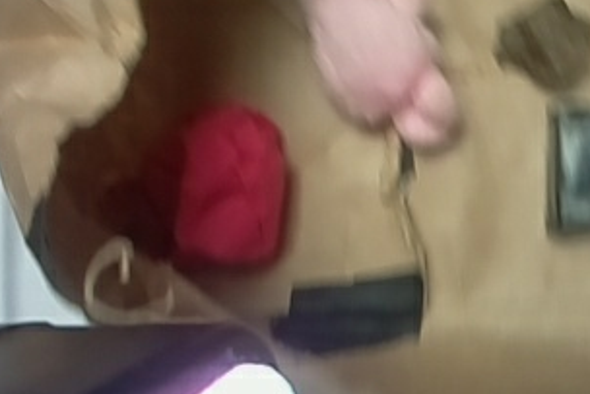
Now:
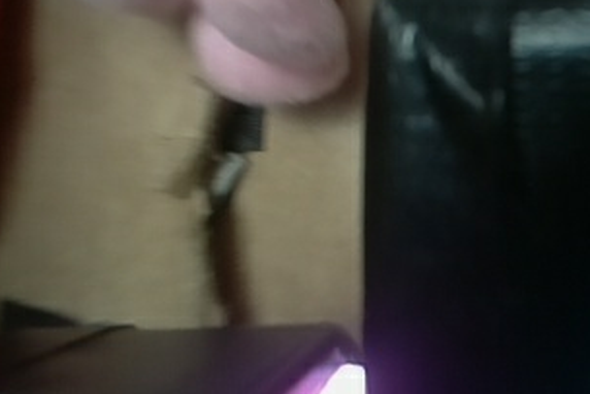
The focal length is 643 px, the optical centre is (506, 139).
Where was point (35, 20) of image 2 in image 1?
[287, 146]
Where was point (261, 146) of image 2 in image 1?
[413, 173]
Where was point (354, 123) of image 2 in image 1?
[452, 151]
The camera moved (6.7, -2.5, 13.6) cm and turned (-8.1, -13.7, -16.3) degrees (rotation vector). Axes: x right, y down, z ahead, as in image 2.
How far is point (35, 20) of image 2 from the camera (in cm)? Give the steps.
Match in image 1: (287, 146)
Lens distortion: too large to triangulate
Depth by eye ~ 10.8 cm
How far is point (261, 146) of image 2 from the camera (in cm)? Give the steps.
Match in image 1: (413, 173)
Lens distortion: small
Corrected for the turn = (413, 173) rotated by (8.1, 13.7, 16.3) degrees = (573, 77)
Disparity in x = 573 - 261 = 312 px
Pixels from centre = 573 - 506 = 67 px
Depth = (focal length * move right - pixels from centre * move ahead) / disparity = (643 * 6.7 - 67 * 13.6) / 312 = (4308.1 - 911.2) / 312 = 3396.9 / 312 = 10.9 cm
